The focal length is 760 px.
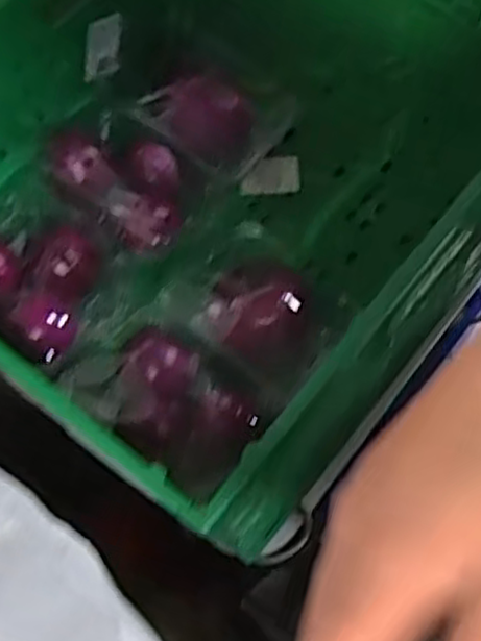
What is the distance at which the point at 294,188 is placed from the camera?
788 millimetres

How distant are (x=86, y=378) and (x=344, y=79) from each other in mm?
405

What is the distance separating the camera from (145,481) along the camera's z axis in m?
0.490

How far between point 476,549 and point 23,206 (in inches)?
24.91

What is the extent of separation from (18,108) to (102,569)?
0.409 metres

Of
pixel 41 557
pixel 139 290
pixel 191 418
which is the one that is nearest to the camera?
pixel 41 557

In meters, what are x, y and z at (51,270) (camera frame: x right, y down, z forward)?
(-0.165, -0.041, 0.703)

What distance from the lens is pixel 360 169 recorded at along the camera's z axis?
78.6 cm

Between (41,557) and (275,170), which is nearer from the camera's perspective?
(41,557)

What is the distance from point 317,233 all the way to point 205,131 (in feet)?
0.488

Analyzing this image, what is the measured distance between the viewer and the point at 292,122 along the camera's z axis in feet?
2.582

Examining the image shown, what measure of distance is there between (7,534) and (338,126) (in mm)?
495

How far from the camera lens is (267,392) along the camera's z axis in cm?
67.4

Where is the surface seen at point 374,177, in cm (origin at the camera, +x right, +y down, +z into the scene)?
(14.0, -14.4, 78.4)

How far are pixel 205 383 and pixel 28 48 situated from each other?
31.4cm

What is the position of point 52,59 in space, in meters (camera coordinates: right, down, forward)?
(-0.159, -0.222, 0.703)

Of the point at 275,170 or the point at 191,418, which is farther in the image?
the point at 275,170

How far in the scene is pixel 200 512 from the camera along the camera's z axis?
1.599 feet

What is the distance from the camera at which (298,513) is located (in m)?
0.806

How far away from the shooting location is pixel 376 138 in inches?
30.61

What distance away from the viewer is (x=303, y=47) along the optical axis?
807 millimetres

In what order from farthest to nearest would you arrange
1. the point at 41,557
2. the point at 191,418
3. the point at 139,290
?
the point at 139,290, the point at 191,418, the point at 41,557

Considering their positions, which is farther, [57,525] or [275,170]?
[275,170]
